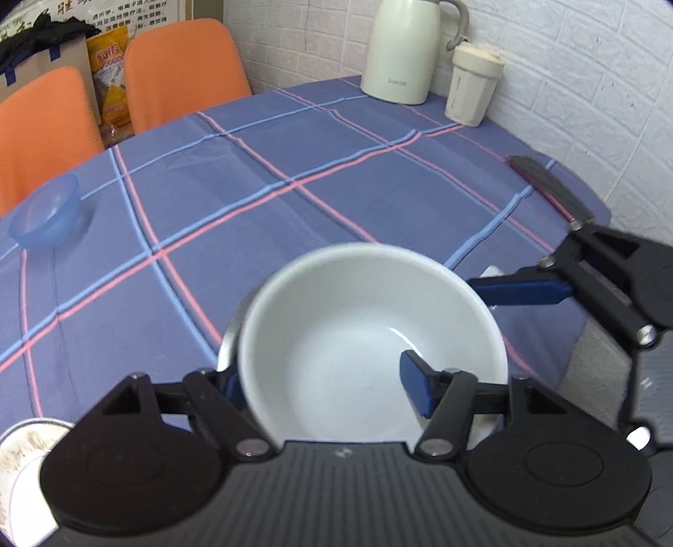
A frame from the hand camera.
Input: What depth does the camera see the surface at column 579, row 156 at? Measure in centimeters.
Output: 40.3 cm
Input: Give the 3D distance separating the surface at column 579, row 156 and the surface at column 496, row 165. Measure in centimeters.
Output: 19.5 cm
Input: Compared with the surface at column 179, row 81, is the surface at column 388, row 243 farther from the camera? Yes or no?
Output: no
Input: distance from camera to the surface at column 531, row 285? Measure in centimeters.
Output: 11.9 cm
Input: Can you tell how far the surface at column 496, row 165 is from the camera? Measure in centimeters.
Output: 39.4 cm
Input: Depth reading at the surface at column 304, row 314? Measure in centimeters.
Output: 12.8 cm
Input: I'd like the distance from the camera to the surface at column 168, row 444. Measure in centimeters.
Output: 5.4 cm
